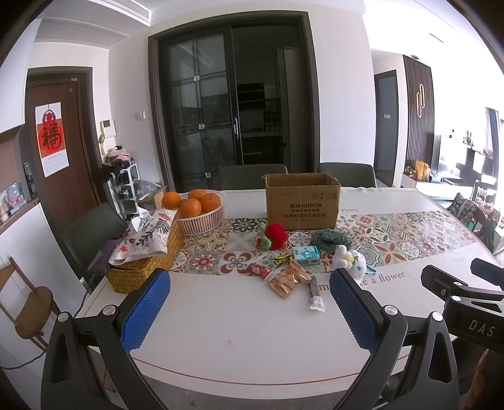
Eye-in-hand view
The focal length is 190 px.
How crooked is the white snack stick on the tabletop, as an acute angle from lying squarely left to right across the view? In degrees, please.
Approximately 90°
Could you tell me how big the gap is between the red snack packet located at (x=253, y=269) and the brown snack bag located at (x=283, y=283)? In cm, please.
Approximately 2.3 cm
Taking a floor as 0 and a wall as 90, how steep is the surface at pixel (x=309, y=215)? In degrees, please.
Approximately 90°
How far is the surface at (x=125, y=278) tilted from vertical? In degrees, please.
Approximately 3°
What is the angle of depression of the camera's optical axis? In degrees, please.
Approximately 26°
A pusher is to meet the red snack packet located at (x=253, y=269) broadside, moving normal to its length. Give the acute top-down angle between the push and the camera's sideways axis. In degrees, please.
Approximately 57°
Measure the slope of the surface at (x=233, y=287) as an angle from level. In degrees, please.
Approximately 0°
